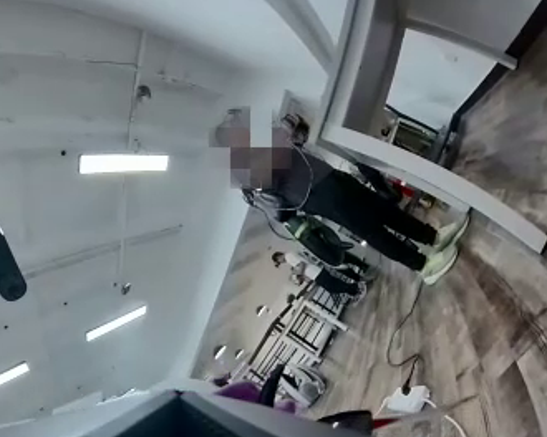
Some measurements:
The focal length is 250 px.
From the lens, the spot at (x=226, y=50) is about two hundred sixty-eight centimetres away.
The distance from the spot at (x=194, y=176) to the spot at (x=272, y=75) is two hundred one centimetres.
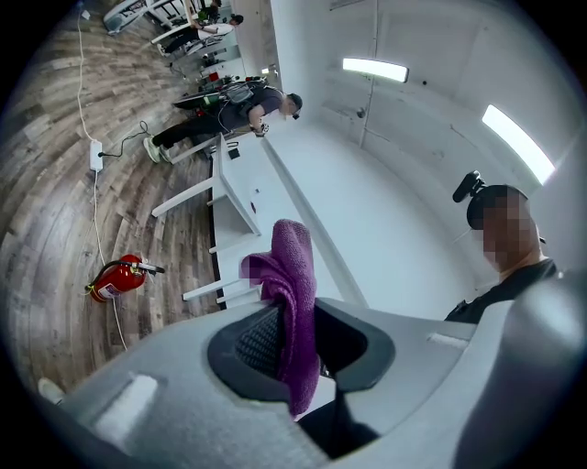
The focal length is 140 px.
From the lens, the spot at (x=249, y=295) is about one hundred thirty-six centimetres away.
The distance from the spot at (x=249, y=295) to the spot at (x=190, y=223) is one hundred nine centimetres.
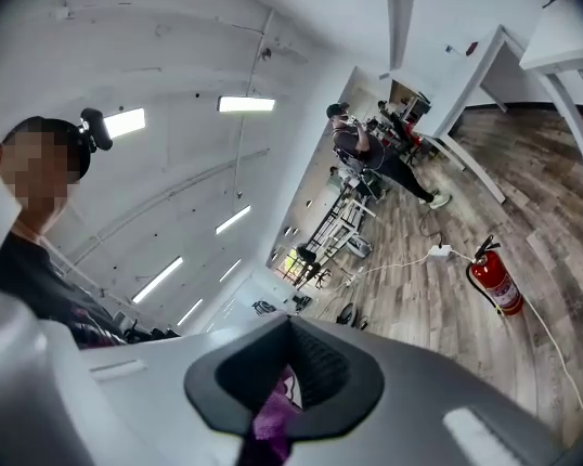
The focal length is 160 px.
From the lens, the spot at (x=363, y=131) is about one hundred thirty centimetres away.
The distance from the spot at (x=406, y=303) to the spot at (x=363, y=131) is one hundred fifty-seven centimetres.
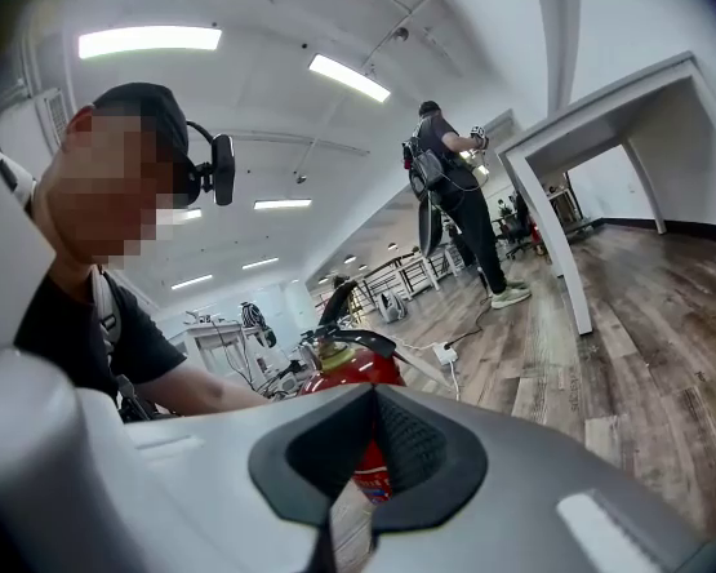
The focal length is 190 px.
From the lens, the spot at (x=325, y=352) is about twenty centimetres away.
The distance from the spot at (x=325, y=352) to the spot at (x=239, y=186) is four hundred fifty centimetres.
